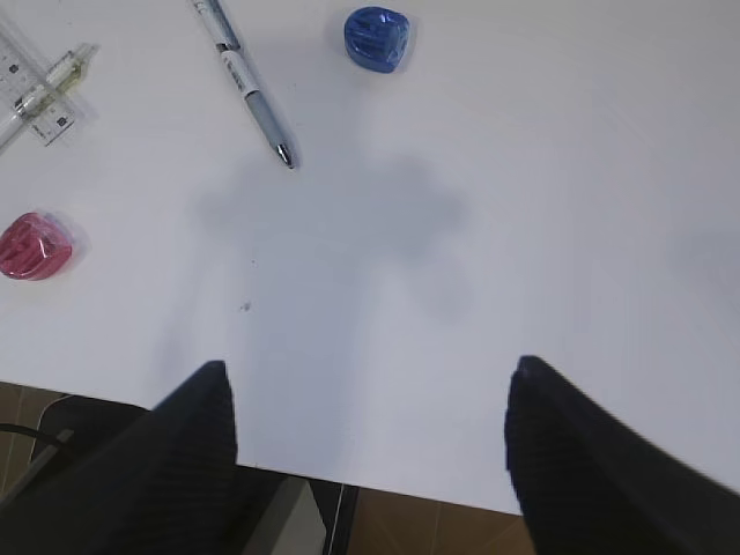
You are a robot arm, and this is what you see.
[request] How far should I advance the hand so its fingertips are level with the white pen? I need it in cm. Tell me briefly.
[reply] Something like 26.8 centimetres.
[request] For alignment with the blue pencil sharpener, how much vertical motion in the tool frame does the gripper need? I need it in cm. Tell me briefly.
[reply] Approximately 5.2 centimetres up.
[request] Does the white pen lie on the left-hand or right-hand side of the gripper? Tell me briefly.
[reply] My answer: left.
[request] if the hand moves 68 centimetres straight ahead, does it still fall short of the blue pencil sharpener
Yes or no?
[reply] no
